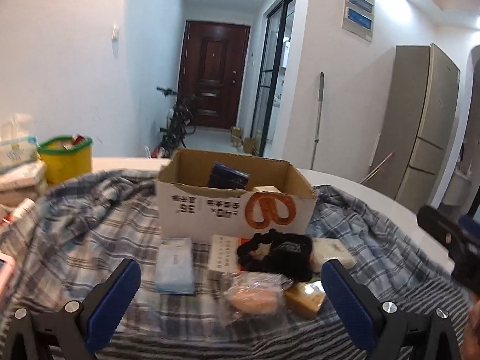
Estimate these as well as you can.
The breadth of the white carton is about 1.3 in.
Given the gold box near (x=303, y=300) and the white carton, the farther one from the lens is the white carton.
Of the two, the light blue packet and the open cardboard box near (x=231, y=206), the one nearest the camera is the light blue packet.
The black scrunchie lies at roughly 9.0 in from the camera.
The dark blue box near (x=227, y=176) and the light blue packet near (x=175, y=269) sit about 5.3 in from each other.
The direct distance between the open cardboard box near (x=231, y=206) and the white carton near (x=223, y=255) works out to 2.4 in.
